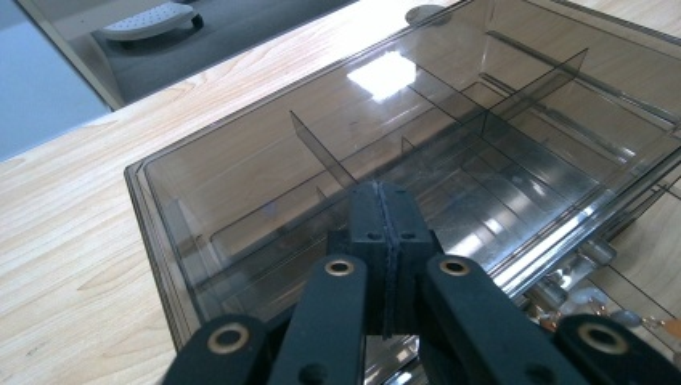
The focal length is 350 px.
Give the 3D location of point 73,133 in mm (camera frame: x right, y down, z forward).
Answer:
(-259, -57, 333)

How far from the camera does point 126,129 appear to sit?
0.33m

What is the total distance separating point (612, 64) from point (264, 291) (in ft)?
0.72

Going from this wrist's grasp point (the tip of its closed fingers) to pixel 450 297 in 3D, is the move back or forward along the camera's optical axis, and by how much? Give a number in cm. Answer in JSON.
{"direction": "back", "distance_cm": 5.2}

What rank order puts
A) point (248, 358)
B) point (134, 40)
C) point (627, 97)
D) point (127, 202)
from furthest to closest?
point (134, 40) > point (127, 202) > point (627, 97) > point (248, 358)

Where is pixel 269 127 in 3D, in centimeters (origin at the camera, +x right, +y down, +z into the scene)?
(-3.6, -3.3, 17.5)

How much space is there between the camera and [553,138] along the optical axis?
22.9cm

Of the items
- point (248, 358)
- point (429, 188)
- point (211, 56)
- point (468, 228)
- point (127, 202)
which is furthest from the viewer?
point (211, 56)

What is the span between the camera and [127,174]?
0.487 feet

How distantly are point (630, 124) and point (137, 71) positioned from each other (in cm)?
166.8

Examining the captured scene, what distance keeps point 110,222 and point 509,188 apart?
291mm

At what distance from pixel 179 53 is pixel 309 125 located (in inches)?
60.74

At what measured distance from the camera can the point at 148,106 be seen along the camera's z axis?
342 millimetres

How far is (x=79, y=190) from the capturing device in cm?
28.8

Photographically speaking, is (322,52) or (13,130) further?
(13,130)

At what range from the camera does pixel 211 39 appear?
1501mm

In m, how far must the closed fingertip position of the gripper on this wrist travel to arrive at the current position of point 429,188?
0.14

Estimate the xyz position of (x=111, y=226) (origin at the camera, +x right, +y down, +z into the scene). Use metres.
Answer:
(-0.173, 0.026, 0.261)

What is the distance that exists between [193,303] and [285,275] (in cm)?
10.2

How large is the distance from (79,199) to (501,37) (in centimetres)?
33.6

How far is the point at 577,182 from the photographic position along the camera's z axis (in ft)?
0.73

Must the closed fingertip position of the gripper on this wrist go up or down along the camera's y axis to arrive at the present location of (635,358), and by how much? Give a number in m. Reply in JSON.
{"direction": "down", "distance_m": 0.016}

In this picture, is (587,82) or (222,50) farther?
(222,50)

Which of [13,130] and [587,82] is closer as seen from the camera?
[587,82]

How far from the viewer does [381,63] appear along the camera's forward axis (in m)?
0.19

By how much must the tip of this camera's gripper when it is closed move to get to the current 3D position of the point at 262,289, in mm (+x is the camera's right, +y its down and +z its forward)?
(-56, 50, 92)

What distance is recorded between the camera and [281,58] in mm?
363
